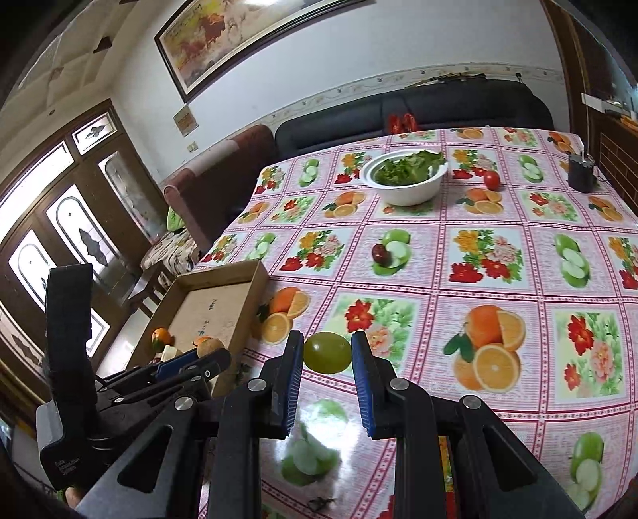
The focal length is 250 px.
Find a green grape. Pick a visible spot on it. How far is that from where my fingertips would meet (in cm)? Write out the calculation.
Where the fingertips would meet: at (327, 342), depth ~ 12.9 cm
Green grape: at (327, 351), depth ~ 11.2 cm
Ahead = object depth - fingertip depth = 11.2 - 12.9 = -1.7 cm
Right of the fingertips ~ 0.0 cm
Down from the fingertips ~ 0.0 cm
Total distance = sqrt(ahead**2 + right**2 + down**2) = sqrt((-1.7)**2 + 0.0**2 + 0.0**2) = 1.7 cm
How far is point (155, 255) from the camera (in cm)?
205.6
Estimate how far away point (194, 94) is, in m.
1.61
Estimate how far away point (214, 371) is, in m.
0.17
